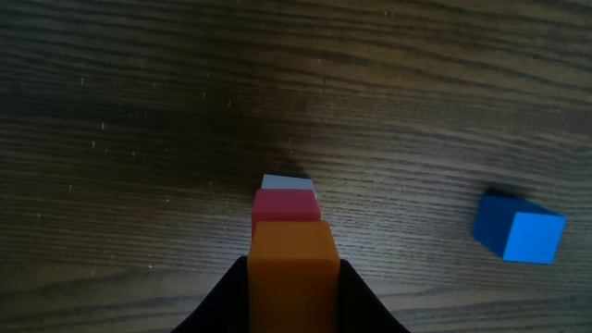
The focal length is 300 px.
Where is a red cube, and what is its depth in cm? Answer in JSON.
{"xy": [284, 205], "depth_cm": 11.1}
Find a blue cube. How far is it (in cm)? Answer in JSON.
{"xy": [518, 229], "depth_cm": 14.4}
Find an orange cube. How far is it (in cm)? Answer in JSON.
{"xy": [293, 264], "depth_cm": 8.1}
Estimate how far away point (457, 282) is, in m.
0.179
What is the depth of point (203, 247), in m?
0.169
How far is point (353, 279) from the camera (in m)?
0.079
